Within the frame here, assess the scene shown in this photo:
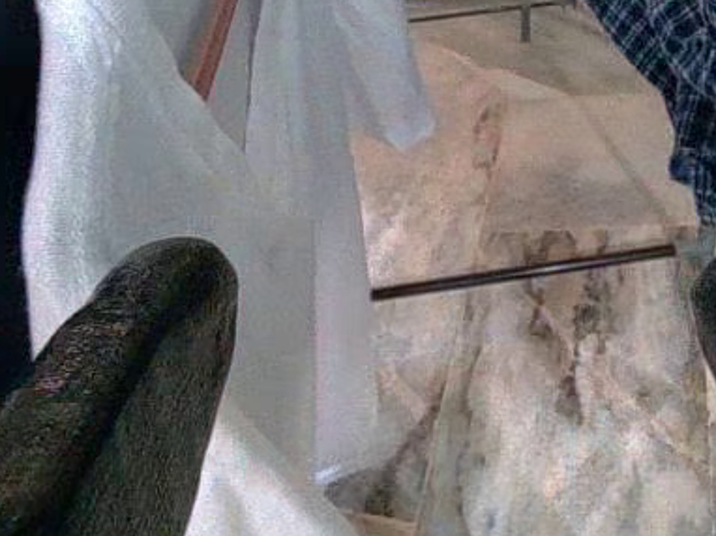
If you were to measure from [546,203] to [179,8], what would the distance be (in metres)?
0.947

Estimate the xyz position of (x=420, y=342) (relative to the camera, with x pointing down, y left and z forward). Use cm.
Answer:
(9.4, -8.2, 97.1)

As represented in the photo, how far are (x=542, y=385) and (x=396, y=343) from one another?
0.191 m

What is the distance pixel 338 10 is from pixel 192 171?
34.2cm

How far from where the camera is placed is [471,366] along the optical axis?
938 millimetres

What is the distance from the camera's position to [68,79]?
0.421 ft

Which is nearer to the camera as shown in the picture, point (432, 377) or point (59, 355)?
point (59, 355)

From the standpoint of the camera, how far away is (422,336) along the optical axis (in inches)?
38.35

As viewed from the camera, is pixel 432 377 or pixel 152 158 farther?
pixel 432 377

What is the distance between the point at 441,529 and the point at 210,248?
0.780 m

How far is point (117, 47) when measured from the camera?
136 mm

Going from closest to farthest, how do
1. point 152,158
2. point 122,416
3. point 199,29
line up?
point 122,416
point 152,158
point 199,29

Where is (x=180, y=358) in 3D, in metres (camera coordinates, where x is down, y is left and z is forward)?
(0.010, 0.019, 0.083)

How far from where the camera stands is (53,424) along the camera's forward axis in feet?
0.211

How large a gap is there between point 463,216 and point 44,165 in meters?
1.000

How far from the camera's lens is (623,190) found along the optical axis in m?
1.099

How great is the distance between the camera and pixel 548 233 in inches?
41.81

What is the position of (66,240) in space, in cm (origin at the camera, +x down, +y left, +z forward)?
(-0.4, 4.4, 11.9)

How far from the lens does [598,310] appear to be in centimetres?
97.0

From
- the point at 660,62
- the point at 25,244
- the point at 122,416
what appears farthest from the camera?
the point at 660,62

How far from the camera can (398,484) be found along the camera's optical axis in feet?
2.811

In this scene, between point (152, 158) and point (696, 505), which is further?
point (696, 505)

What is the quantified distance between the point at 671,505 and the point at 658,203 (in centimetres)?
45.9
